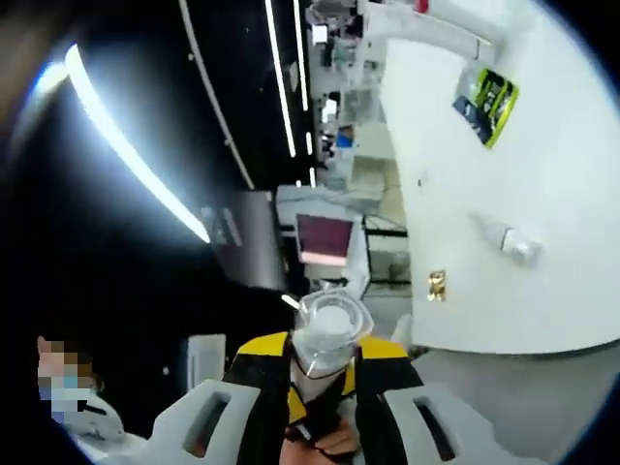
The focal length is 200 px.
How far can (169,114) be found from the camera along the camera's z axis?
60.62 inches

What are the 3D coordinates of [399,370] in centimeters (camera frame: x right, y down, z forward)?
(3.0, 5.1, 6.5)

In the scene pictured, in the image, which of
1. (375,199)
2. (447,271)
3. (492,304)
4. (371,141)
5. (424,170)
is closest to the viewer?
(492,304)

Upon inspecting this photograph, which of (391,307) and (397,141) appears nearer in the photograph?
(397,141)

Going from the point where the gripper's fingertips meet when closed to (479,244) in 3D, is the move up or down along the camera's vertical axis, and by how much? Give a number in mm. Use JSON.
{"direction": "up", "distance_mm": 52}

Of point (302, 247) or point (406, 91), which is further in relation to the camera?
point (302, 247)

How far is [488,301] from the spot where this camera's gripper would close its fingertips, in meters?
0.239

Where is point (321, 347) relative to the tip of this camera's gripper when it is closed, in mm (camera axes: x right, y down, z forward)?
(-12, -7, -42)

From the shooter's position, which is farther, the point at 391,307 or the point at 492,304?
the point at 391,307

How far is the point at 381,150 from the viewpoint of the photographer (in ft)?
8.670

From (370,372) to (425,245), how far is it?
1.510ft

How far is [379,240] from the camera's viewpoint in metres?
2.000

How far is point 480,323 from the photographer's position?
8.61 inches

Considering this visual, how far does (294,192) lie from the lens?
4.776 m

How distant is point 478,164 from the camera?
0.240 meters

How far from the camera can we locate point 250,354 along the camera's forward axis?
77mm

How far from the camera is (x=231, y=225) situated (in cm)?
73.4

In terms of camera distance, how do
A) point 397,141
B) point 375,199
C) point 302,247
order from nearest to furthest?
point 397,141
point 302,247
point 375,199

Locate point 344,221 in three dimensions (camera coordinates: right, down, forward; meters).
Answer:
(0.077, -0.076, 0.740)

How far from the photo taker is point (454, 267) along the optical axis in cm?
32.0

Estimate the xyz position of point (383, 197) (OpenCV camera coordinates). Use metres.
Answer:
(1.122, -0.844, 3.666)

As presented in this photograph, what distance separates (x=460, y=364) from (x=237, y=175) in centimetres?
370.2

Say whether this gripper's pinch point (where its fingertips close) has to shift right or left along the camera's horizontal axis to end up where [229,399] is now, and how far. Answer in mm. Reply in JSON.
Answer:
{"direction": "left", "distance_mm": 42}

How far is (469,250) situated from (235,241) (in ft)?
2.638

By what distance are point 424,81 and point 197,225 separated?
7.938 ft

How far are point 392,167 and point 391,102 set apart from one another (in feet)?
8.350

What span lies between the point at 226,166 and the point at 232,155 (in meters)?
0.260
